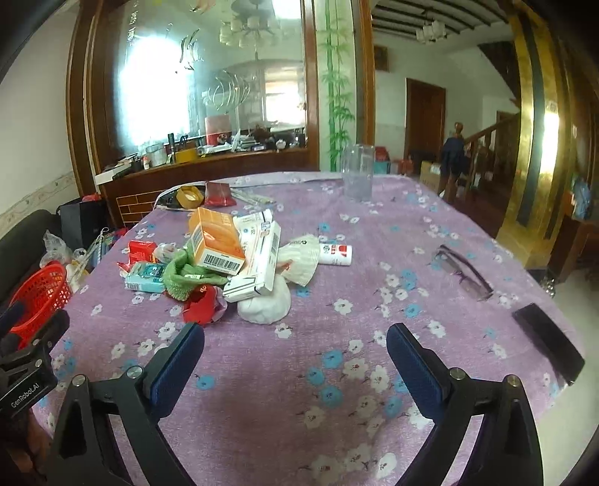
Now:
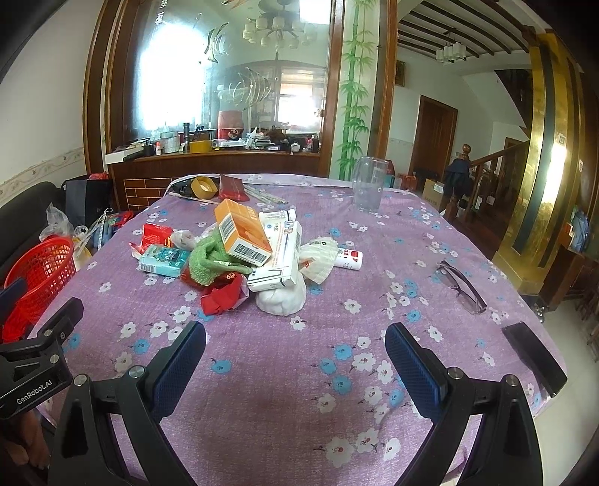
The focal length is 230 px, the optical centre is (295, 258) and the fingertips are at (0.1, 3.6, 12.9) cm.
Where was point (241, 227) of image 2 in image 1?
[210, 236]
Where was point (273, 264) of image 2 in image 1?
[248, 272]
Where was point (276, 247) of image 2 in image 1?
[252, 252]
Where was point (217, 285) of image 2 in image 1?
[194, 299]
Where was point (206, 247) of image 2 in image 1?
[176, 261]
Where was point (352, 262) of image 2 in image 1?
[341, 257]
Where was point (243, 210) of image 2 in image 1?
[216, 217]
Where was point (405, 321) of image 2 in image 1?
[403, 318]
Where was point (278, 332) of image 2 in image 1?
[262, 342]
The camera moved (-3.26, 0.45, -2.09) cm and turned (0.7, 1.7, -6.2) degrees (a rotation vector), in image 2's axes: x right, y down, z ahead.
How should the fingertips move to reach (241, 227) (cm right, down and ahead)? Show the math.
Match in image 1: (210, 236)
Lens distortion: too large to triangulate
Estimated depth ≈ 24.4 cm
Right of the camera = (x - centre x) · depth / focal length = (241 - 295) · 24.4 / 230 = -5.7 cm
Down from the camera = (y - centre y) · depth / focal length = (227 - 258) · 24.4 / 230 = -3.3 cm
From the fingertips = (right, down, depth) - fingertips = (-5.7, -3.3, 24.4) - (0.1, 3.6, 12.9) = (-5.8, -6.9, 11.5) cm
Is that point where the fingertips would close? no
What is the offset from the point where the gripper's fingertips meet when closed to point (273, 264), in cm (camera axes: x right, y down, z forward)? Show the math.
Match in image 1: (248, 272)
Lens distortion: small
Without the rotation = (248, 272) rotated by (-0.7, -1.7, 6.2) degrees = (239, 269)
Shift in x = 239 - 273 = -34 px
Pixels from centre = 239 - 295 = -56 px
Depth = (focal length · move right - pixels from centre · move ahead) / shift = (230 · (-3.26) - (-56) · (-2.09)) / (-34) = (-749.8 - 117.04) / (-34) = -866.84 / (-34) = 25.5 cm
Right of the camera = (x - centre x) · depth / focal length = (273 - 295) · 25.5 / 230 = -2.4 cm
Down from the camera = (y - centre y) · depth / focal length = (264 - 258) · 25.5 / 230 = 0.7 cm
From the fingertips = (right, down, depth) - fingertips = (-2.4, 0.7, 25.5) - (0.1, 3.6, 12.9) = (-2.5, -2.9, 12.6) cm
Is that point where the fingertips would close? no
